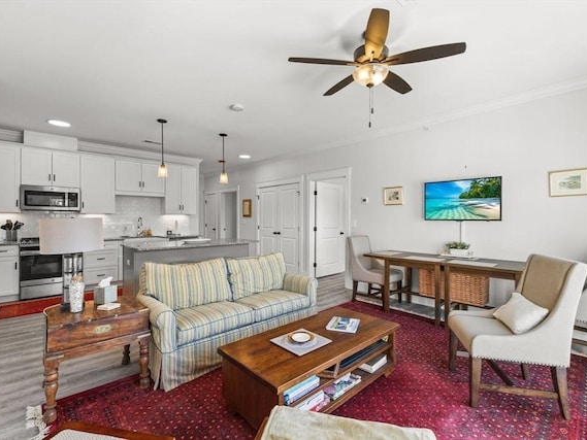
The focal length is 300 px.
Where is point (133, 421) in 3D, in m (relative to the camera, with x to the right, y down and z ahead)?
(-0.97, 1.23, 1.86)

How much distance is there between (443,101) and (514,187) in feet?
4.18

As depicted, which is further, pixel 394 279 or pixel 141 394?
pixel 394 279

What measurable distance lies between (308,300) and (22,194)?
4.72m

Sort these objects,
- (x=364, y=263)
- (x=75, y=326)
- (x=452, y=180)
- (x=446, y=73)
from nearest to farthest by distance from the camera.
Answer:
(x=75, y=326), (x=446, y=73), (x=452, y=180), (x=364, y=263)

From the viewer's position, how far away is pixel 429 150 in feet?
13.2

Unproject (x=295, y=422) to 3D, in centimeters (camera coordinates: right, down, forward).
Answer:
(1, 79, 116)

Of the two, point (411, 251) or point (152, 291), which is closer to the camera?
point (152, 291)

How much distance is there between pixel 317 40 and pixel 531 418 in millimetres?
2960

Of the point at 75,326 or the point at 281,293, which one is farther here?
the point at 281,293

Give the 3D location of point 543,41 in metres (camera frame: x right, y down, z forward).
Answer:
(1.94, -1.39, 2.25)

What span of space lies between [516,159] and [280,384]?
3501mm

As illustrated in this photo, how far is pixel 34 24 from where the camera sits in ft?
7.03

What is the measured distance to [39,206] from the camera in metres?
4.80

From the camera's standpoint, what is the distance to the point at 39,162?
4832 mm

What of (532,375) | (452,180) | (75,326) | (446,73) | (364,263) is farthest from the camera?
(364,263)

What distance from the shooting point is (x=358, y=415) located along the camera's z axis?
187 centimetres

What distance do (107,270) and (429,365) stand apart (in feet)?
17.2

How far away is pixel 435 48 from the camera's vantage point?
1.87m

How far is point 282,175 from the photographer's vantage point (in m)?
6.35

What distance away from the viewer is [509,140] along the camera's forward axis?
11.0 feet

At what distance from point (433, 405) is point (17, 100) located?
5.03m

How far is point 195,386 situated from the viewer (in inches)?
87.8
